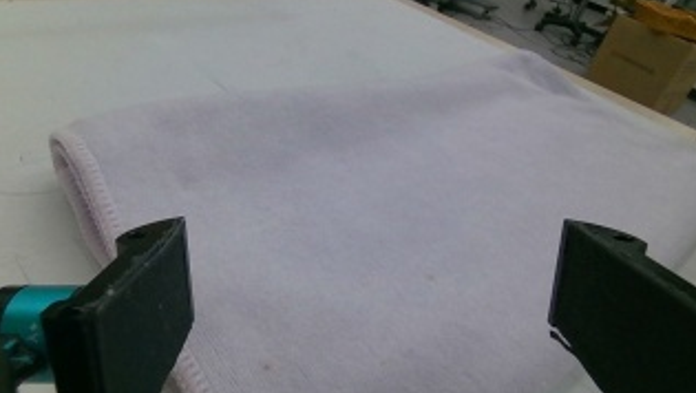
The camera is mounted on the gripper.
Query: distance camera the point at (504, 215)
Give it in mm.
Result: I'd estimate 240mm.
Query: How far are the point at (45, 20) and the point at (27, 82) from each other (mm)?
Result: Close to 96mm.
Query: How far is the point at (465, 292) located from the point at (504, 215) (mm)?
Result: About 67mm.
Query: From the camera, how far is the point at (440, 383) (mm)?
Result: It's about 150mm away.
